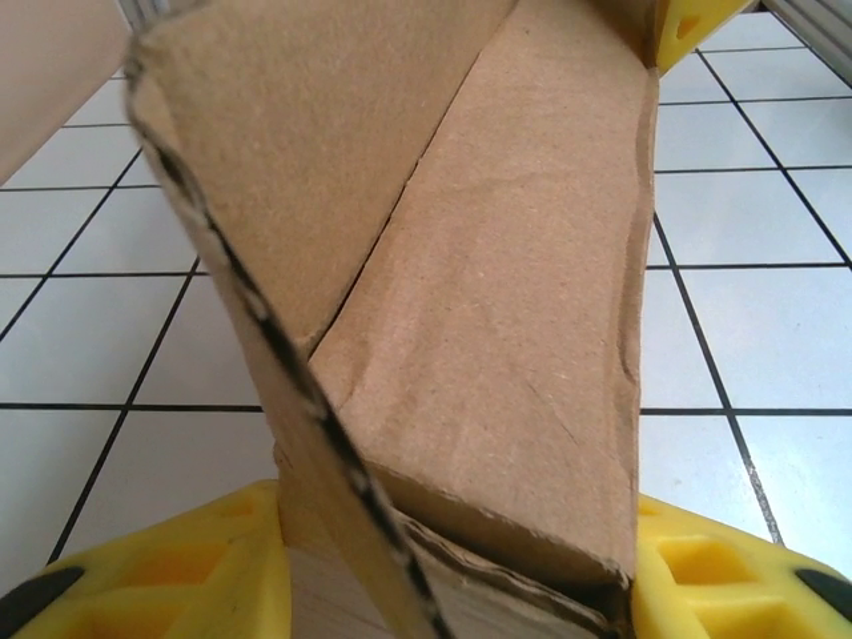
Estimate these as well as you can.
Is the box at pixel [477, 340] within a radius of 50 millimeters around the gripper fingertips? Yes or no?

Yes.

